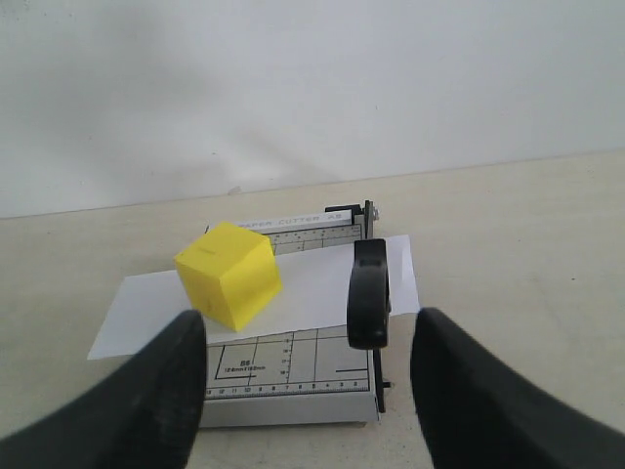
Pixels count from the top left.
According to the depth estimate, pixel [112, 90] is 61.3 cm from the camera.
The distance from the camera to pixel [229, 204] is 66.4 cm.
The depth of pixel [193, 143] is 64.8 cm.
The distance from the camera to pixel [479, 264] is 47.7 cm.
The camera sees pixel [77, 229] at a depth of 68.3 cm.
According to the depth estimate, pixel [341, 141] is 62.7 cm from the camera.
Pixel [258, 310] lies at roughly 42.3 cm from the camera.
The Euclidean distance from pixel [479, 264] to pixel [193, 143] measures 39.3 cm.
